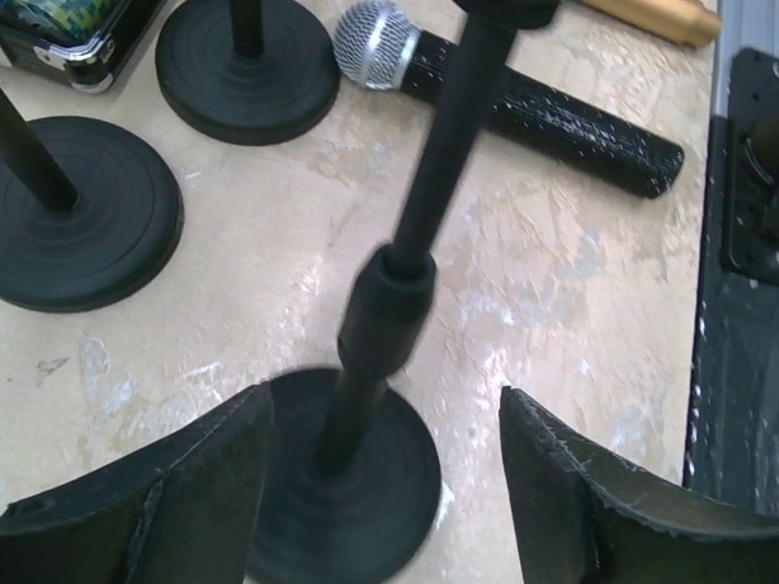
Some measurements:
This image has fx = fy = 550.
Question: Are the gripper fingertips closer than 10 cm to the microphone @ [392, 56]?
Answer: No.

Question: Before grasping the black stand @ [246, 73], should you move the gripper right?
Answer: No.

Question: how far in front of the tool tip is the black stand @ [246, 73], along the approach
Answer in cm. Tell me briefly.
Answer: About 23.8 cm.

